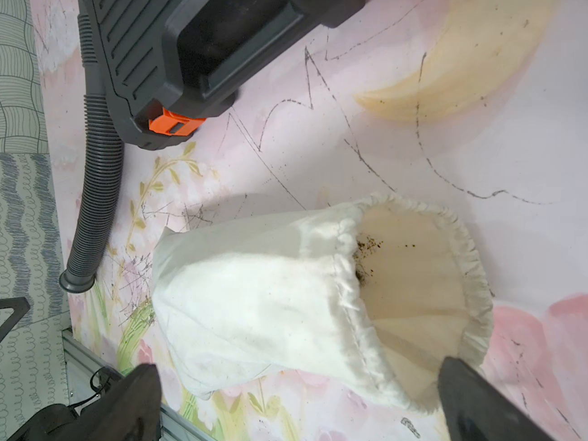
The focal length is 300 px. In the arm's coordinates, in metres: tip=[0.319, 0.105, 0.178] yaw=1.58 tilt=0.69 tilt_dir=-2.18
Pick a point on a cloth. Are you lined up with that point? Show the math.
Cloth: pixel (347, 292)
Spot straight below the gripper: (346, 332)
Gap right in the image: about 0.000 m
Gap up in the image: about 0.016 m
Image right, in the arm's axes = (cos(yaw), sin(yaw)) = (cos(1.58), sin(1.58)) = (-0.009, 1.000)
Image up, in the arm's axes = (-sin(yaw), cos(yaw)) = (-1.000, -0.009)
Move = gap right * image right + gap up * image up = 0.000 * (-0.009, 1.000) + 0.016 * (-1.000, -0.009) = (-0.016, 0.000) m
New position = tip + move = (0.319, 0.105) + (-0.016, 0.000) = (0.303, 0.105) m
Length of the move = sqrt((-0.016)^2 + 0.000^2) = 0.016 m
Lined up (within 0.02 m)? 0.016 < 0.02, so yes
